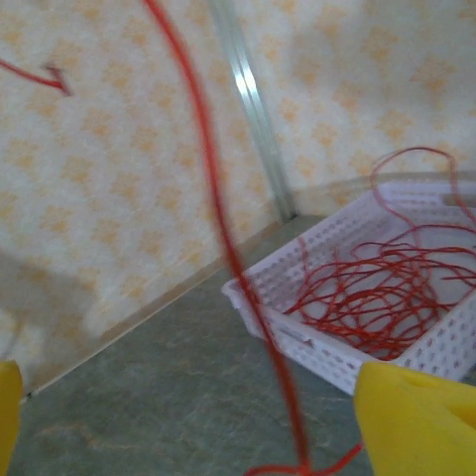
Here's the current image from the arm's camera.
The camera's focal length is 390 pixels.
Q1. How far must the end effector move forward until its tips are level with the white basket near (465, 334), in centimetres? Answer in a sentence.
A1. The approach depth from the fingertips to the white basket near (465, 334) is about 19.5 cm.

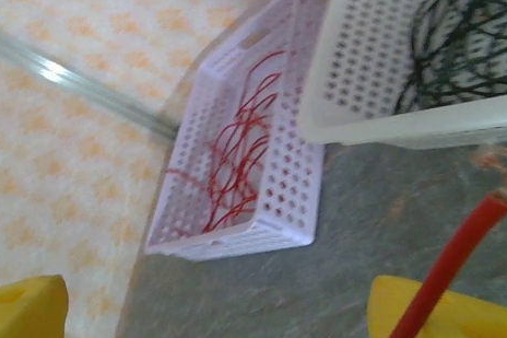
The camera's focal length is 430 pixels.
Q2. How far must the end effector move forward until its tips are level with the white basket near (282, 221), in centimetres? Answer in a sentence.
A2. The approach depth from the fingertips to the white basket near (282, 221) is about 26.5 cm.

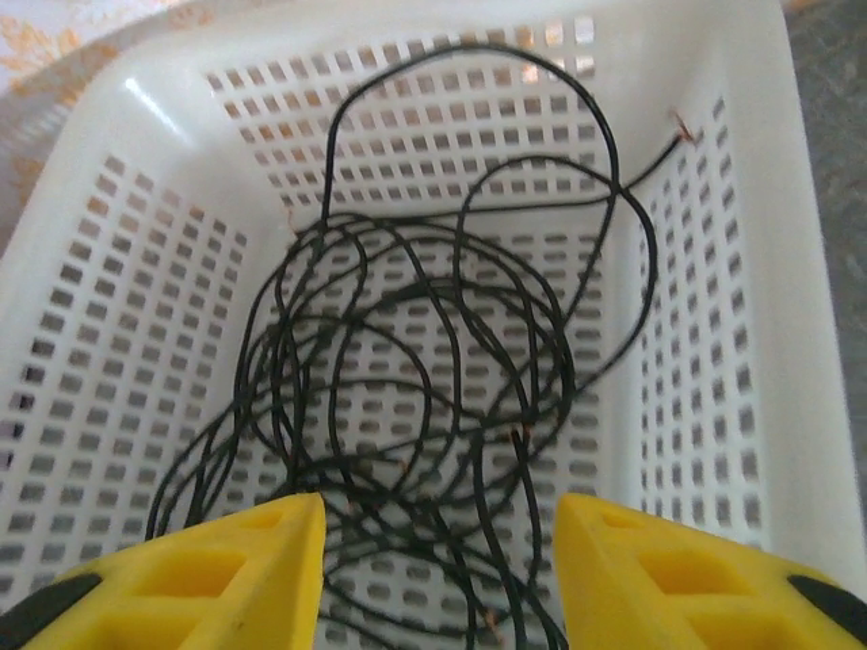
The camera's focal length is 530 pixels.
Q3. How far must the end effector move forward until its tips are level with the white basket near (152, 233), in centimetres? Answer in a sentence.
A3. The approach depth from the fingertips to the white basket near (152, 233) is about 16.2 cm.

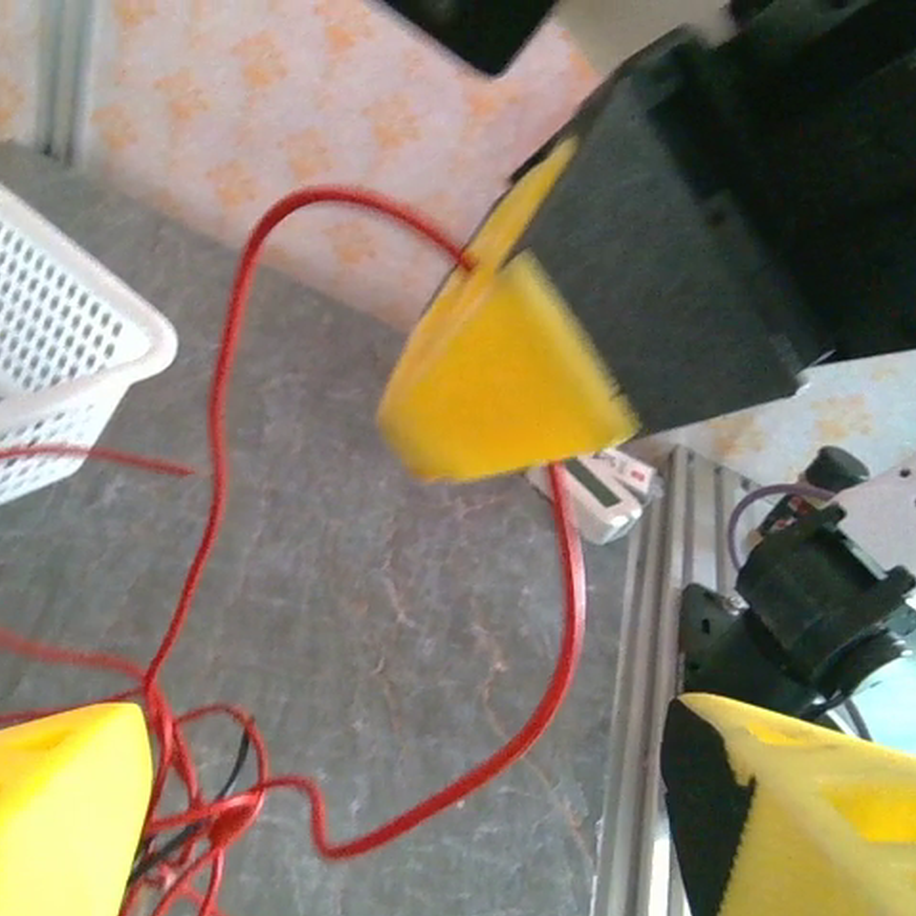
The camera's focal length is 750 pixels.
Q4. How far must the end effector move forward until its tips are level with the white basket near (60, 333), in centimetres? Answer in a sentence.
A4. The approach depth from the fingertips to the white basket near (60, 333) is about 36.3 cm.

